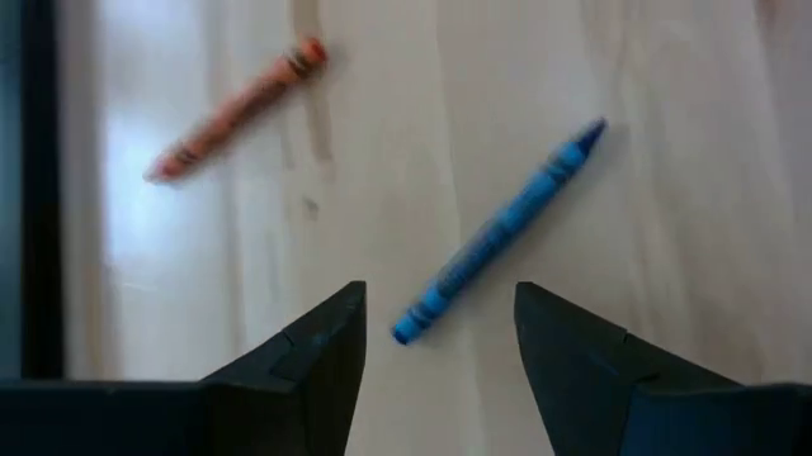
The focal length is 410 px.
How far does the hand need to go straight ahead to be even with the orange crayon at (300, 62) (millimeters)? around 72 mm
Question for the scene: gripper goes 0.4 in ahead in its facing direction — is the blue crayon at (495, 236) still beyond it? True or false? true
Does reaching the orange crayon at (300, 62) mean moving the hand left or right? left
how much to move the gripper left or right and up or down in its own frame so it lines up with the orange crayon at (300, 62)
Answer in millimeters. left by 52 mm / up by 63 mm
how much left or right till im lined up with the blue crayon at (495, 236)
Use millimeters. right by 17 mm
